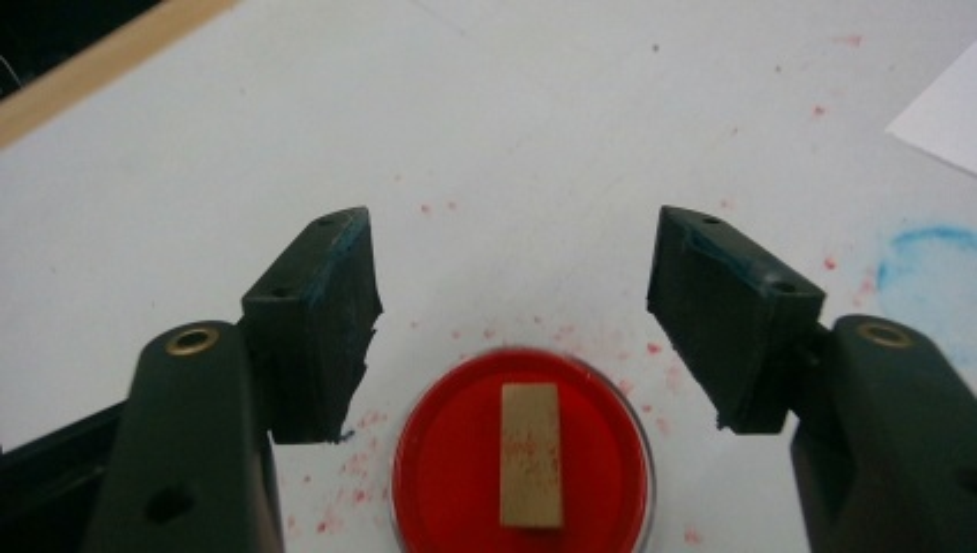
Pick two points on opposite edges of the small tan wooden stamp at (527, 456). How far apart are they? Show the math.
Actual size ≈ 1.6 cm
Endpoints: (501, 456), (558, 456)
Size in the image = 558 - 501 = 57 px
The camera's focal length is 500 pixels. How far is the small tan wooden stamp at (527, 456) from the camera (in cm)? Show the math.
Distance = focal length × actual size / size in the image = 500 × 1.6 / 57 = 14.0 cm
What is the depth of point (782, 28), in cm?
22.6
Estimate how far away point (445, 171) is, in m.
0.224
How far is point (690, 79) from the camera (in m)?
0.223
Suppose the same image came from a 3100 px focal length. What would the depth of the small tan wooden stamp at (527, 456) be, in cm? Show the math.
Distance = focal length × actual size / size in the image = 3100 × 1.6 / 57 = 87.0 cm
